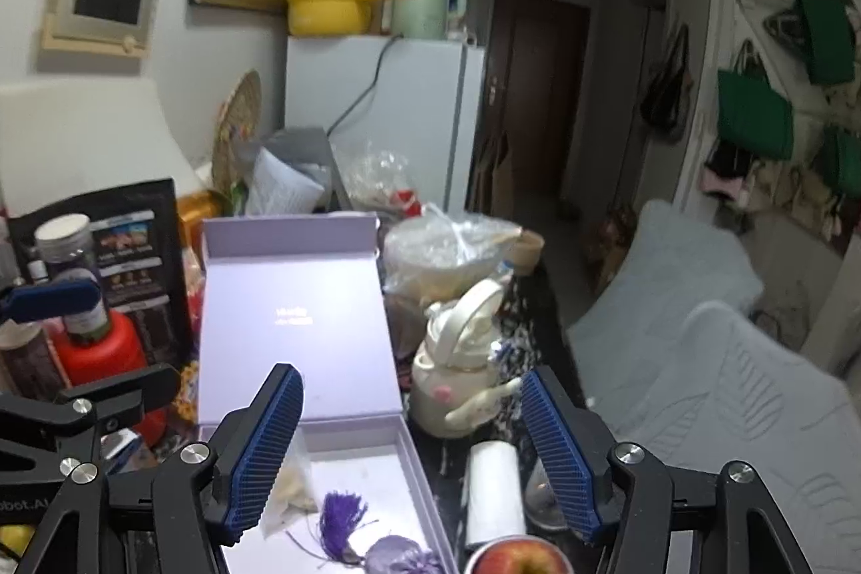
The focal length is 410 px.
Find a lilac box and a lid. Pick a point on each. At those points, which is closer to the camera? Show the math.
Lilac box: at (293, 288), depth ≈ 48.7 cm
Lid: at (463, 330), depth ≈ 38.0 cm
Depths: 38.0 < 48.7
Closer: lid
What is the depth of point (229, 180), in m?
0.669
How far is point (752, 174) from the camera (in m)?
1.352
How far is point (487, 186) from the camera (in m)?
1.154
